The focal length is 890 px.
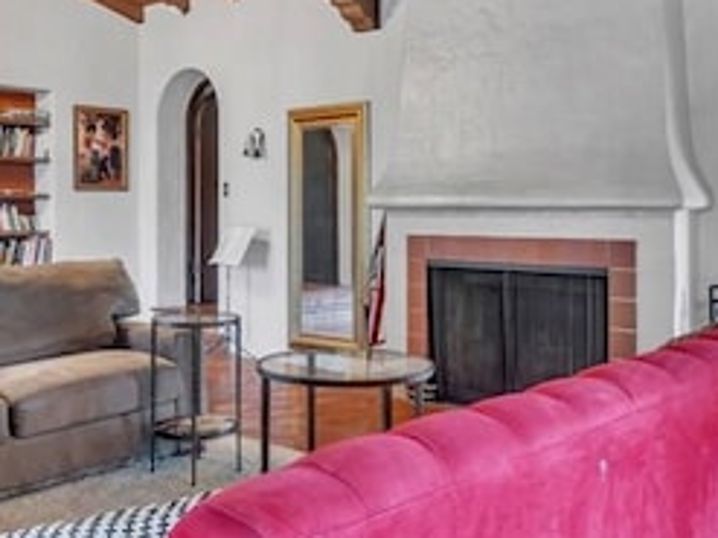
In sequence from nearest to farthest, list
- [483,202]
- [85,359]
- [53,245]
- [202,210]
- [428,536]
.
[428,536], [85,359], [483,202], [53,245], [202,210]

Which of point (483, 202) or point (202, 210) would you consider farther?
point (202, 210)

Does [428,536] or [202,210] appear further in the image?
[202,210]

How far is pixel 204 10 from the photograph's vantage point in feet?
23.8

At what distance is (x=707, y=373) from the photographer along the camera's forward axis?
1745 millimetres

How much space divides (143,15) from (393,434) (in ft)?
23.9

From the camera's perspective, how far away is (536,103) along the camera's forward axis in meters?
4.99

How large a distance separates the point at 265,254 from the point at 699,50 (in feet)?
12.1

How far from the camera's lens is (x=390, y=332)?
5870 millimetres

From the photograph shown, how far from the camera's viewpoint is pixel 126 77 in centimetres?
777

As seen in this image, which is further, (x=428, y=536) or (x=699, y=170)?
(x=699, y=170)

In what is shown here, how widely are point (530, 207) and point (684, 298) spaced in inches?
37.5

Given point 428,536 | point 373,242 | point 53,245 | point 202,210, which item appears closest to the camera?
point 428,536

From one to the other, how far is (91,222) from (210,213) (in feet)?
6.99

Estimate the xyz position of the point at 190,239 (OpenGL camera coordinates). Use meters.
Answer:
(-1.72, 0.32, -9.08)

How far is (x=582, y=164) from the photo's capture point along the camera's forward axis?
483 cm

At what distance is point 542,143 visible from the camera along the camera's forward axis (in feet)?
16.3

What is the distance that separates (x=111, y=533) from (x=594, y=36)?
13.7 ft

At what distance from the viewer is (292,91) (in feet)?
22.3

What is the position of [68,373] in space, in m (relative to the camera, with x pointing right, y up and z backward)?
(-1.25, -0.44, -3.90)

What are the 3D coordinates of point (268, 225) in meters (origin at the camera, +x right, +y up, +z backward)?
(-0.72, 0.37, -7.08)

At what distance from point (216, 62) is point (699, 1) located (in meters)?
4.01

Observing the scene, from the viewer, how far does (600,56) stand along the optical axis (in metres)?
4.74
